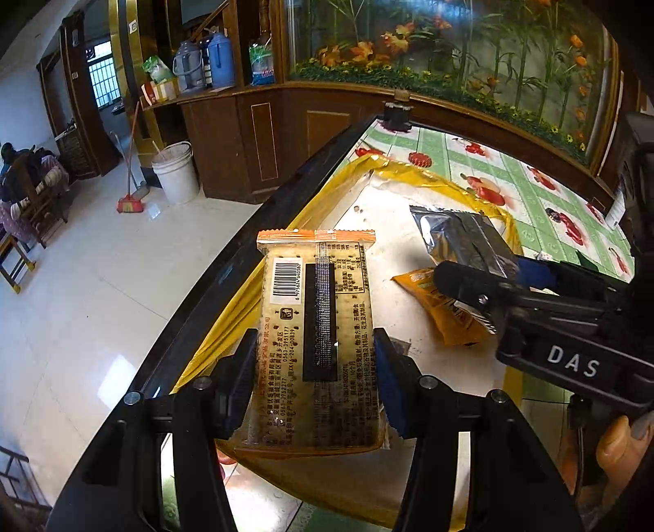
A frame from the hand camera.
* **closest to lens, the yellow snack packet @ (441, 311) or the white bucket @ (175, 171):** yellow snack packet
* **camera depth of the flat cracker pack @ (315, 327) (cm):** 10.6
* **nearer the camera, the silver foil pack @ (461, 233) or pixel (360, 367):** pixel (360, 367)
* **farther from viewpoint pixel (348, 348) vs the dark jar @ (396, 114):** dark jar @ (396, 114)
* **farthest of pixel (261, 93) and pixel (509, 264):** pixel (261, 93)
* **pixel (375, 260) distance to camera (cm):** 21.5
